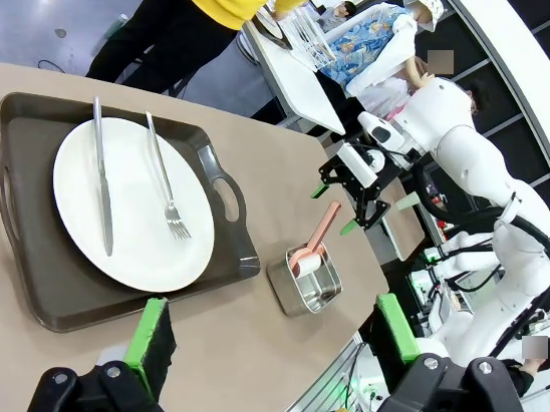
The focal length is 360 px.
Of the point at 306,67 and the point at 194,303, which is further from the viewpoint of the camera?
the point at 306,67

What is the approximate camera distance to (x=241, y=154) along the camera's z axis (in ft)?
2.545

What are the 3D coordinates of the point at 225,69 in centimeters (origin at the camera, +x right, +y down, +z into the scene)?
(-42.2, -116.8, 295.5)

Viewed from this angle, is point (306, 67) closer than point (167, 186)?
No

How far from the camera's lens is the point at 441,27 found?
136.80 inches

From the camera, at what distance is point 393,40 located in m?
2.048

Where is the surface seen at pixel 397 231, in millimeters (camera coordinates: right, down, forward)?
(765, 156, 2179)

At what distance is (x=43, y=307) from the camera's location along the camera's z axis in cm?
30.5

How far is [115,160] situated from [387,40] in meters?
2.191

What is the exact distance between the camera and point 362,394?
97.2cm

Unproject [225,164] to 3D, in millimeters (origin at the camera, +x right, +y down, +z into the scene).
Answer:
(-97, -80, 705)

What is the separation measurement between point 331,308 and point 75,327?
585 mm

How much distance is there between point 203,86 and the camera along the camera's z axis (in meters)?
2.516

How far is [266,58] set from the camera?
4.455 ft

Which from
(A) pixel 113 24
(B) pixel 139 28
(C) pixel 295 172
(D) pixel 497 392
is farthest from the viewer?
(A) pixel 113 24

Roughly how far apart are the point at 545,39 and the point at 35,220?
440.3 cm

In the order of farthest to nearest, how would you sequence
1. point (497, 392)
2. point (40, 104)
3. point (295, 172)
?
1. point (295, 172)
2. point (40, 104)
3. point (497, 392)

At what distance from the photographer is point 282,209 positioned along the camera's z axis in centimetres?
81.0

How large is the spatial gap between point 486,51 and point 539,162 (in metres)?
1.334

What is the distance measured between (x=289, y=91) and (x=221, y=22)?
41.9cm

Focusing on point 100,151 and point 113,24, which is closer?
point 100,151

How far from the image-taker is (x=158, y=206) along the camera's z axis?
0.493 metres

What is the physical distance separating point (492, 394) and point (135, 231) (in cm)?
43.6
